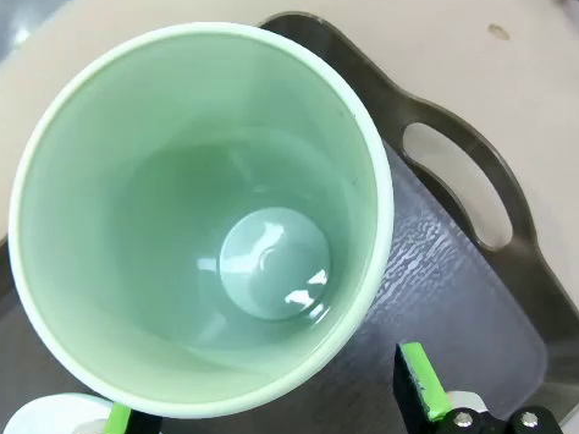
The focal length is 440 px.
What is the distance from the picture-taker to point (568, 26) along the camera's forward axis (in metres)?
0.282

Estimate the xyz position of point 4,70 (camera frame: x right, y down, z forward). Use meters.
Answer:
(-0.203, -0.106, 0.260)

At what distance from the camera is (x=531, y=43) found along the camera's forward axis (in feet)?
0.911

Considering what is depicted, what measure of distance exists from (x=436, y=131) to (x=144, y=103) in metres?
0.204

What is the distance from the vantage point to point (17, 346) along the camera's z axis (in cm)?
22.6

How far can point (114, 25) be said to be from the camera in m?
0.267

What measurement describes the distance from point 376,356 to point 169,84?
18.6 centimetres

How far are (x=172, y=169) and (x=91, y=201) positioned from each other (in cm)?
3.3

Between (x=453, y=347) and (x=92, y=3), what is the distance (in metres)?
0.327

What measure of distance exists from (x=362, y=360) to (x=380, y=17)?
0.215 metres

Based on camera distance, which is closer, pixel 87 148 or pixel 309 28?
pixel 87 148

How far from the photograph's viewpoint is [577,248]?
0.252 meters

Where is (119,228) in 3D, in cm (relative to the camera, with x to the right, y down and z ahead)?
(-4.8, 0.3, 12.0)

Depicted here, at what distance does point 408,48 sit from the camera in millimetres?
271

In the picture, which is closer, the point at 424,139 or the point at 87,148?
the point at 87,148

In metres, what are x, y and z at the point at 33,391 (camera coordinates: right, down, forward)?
(-0.151, 0.108, 0.222)

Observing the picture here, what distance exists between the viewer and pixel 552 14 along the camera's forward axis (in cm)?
28.3

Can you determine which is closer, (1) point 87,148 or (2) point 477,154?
(1) point 87,148

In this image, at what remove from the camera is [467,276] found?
0.786 ft

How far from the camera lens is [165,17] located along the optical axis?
269 mm

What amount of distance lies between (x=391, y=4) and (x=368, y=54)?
0.156ft
